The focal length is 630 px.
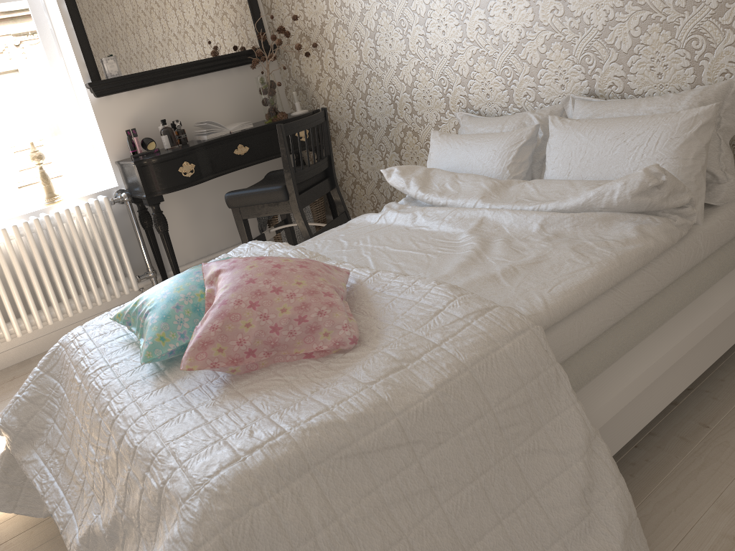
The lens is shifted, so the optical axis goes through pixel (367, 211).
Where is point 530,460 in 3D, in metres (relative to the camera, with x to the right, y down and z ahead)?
(0.29, 0.44, 1.12)

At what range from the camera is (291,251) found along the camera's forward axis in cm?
189

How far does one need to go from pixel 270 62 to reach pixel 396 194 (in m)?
1.22

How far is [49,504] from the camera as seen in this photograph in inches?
58.2

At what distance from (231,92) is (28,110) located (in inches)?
43.0

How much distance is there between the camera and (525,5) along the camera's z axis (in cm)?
233

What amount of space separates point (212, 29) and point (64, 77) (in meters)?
0.83

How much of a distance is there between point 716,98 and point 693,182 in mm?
305

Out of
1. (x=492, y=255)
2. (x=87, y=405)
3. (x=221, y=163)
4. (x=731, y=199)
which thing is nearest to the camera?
(x=87, y=405)

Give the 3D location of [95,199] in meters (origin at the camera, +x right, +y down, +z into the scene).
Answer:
(-1.37, -0.06, 3.20)

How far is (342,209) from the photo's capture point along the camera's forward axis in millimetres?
3240

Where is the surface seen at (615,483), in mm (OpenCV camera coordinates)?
(447, 491, 1143)

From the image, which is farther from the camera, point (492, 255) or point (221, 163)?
point (221, 163)

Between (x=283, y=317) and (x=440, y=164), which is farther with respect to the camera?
(x=440, y=164)

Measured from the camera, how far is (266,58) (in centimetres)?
351

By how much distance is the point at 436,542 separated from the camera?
1.01 metres

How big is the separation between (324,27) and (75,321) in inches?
79.6

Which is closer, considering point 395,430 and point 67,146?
point 395,430

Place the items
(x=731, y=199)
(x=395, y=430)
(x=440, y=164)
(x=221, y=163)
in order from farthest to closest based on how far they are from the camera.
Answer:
(x=221, y=163) → (x=440, y=164) → (x=731, y=199) → (x=395, y=430)

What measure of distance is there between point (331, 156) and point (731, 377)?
2.01m

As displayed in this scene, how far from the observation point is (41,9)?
3339 millimetres

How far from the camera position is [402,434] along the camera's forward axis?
1.04 meters

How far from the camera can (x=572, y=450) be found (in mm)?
1138
